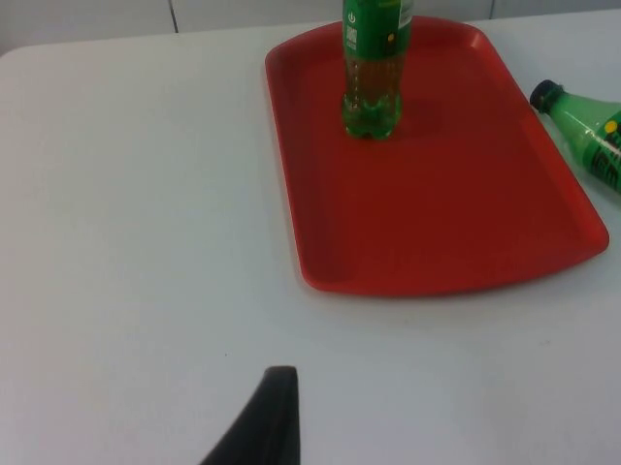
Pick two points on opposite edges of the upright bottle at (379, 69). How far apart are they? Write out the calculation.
True size ~ 5.0 cm
Edges: (345, 69), (402, 69)
Size in pixels = 402 - 345 = 57 px
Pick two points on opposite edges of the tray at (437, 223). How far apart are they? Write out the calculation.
True size ~ 25.8 cm
Edges: (285, 180), (545, 130)
Size in pixels = sqrt((545 - 285)**2 + (180 - 130)**2) = 265 px
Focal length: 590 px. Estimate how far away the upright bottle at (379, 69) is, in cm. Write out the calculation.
Depth = focal length * true size / size in pixels = 590 * 5.0 / 57 = 51.8 cm
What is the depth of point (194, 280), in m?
0.486
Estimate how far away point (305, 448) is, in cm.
39.6
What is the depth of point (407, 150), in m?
0.579
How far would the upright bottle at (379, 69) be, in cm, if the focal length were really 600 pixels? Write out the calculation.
Depth = focal length * true size / size in pixels = 600 * 5.0 / 57 = 52.6 cm
